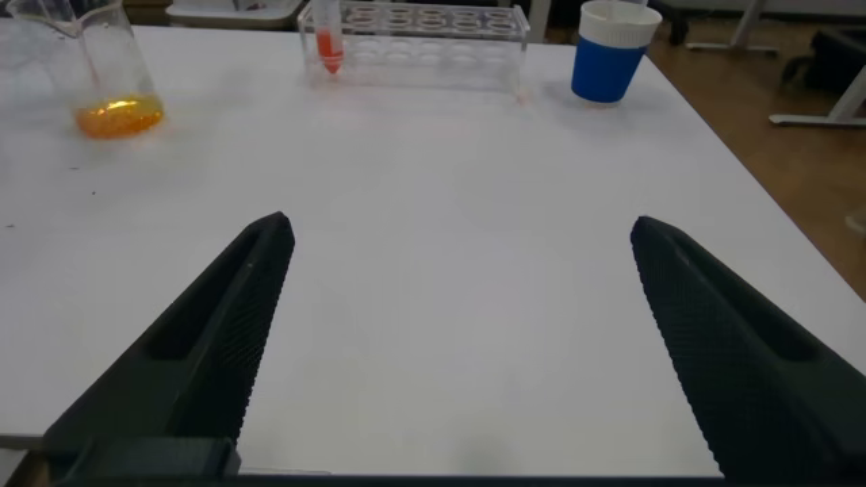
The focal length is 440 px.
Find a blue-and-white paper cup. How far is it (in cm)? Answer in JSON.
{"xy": [612, 35], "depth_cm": 43.1}
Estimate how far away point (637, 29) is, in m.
0.423
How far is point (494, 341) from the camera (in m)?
0.265
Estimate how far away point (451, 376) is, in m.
0.248
